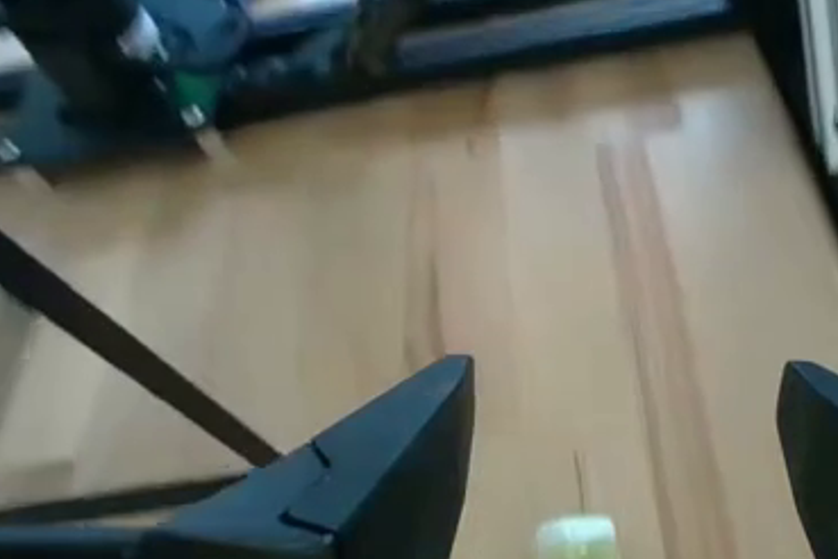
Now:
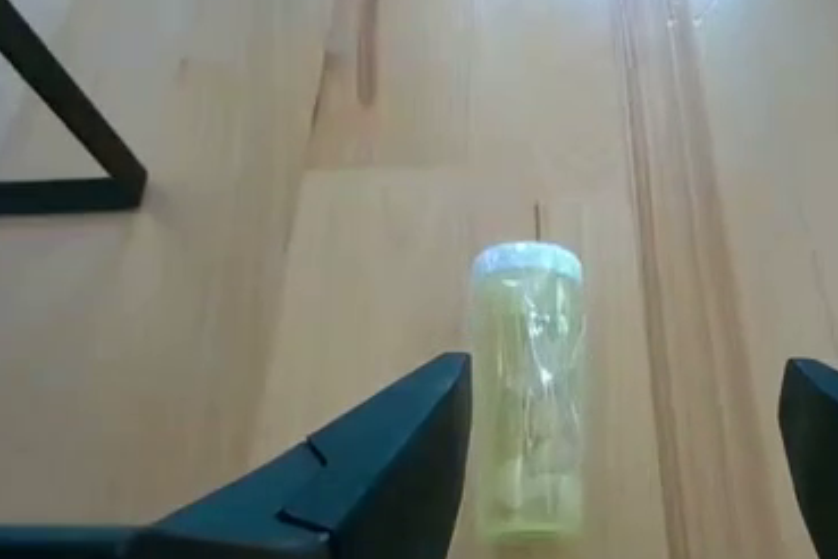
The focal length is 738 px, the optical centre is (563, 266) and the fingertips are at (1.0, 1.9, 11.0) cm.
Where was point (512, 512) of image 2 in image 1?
out of view
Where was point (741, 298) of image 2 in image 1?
[734, 526]
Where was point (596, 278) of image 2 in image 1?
[624, 521]
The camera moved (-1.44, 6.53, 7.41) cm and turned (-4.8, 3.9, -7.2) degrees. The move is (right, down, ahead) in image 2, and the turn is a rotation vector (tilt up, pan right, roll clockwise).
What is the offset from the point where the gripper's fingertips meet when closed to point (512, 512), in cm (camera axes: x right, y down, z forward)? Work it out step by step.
In image 1: out of view, so can't triangulate
Depth ≈ 16.1 cm
Right of the camera = (x - centre x) × depth / focal length = (512 - 563) × 16.1 / 738 = -1.1 cm
Down from the camera = (y - centre y) × depth / focal length = (512 - 266) × 16.1 / 738 = 5.4 cm
From the fingertips = (right, down, depth) - fingertips = (-1.1, 5.4, 16.1) - (1.0, 1.9, 11.0) = (-2.1, 3.5, 5.1) cm
Between the fingers? no
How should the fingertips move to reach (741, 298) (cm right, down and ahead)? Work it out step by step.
In image 1: (734, 526)
Lens distortion: small
Without the rotation = (734, 526) rotated by (4.8, -3.9, 7.2) degrees = (649, 471)
Shift in y = 471 - 298 = 173 px
Pixels from centre = 471 - 266 = 205 px
Depth = (focal length × move down - pixels from centre × move ahead) / shift = (738 × 6.53 - 205 × 7.41) / 173 = (4819.14 - 1519.05) / 173 = 3300.09 / 173 = 19.1 cm
Right of the camera = (x - centre x) × depth / focal length = (741 - 563) × 19.1 / 738 = 4.6 cm
Down from the camera = (y - centre y) × depth / focal length = (298 - 266) × 19.1 / 738 = 0.8 cm
From the fingertips = (right, down, depth) - fingertips = (4.6, 0.8, 19.1) - (1.0, 1.9, 11.0) = (3.6, -1.1, 8.1) cm
Between the fingers? no
